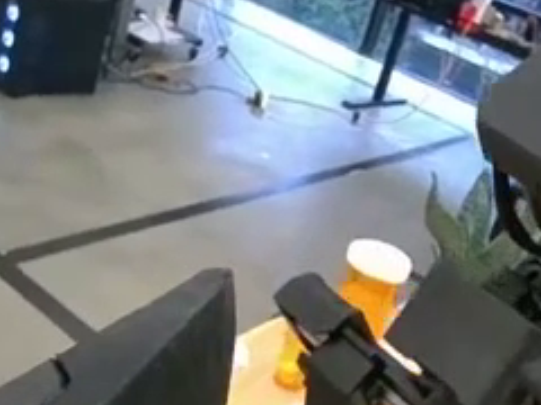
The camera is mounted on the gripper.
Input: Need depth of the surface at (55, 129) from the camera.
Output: The z-distance from the camera to the surface at (55, 129) is 129.7 inches.
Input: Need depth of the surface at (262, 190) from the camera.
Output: The z-distance from the camera to the surface at (262, 190) is 129.2 inches.
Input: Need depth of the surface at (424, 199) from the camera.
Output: The z-distance from the camera to the surface at (424, 199) is 145.9 inches.
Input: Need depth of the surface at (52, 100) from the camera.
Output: The z-distance from the camera to the surface at (52, 100) is 141.0 inches.
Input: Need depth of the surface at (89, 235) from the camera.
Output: The z-distance from the camera to the surface at (89, 235) is 101.2 inches.
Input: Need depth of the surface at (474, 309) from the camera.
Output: The z-distance from the camera to the surface at (474, 309) is 8.7 inches.
